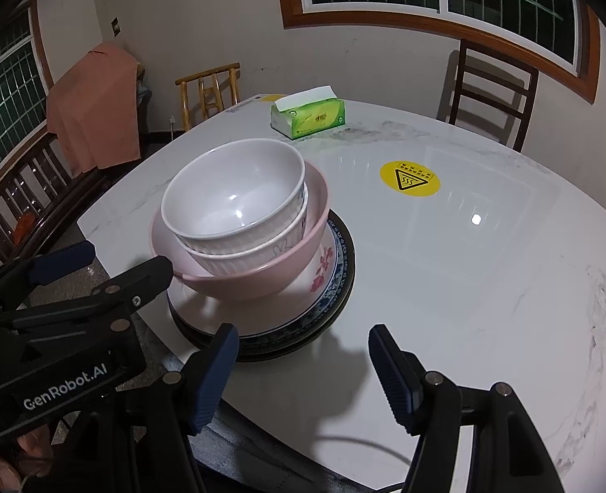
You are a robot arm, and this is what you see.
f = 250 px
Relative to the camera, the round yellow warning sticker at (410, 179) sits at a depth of 35.6 centimeters.
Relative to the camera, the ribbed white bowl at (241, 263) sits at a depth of 16.0 centimeters.
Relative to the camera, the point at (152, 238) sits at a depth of 17.1 centimeters.
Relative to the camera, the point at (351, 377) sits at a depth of 18.9 centimeters.
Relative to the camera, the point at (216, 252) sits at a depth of 15.6 centimeters.
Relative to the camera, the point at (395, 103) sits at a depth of 100.4 centimeters.
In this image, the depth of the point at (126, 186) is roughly 46.4 centimeters.
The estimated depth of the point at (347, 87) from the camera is 106.0 centimeters.
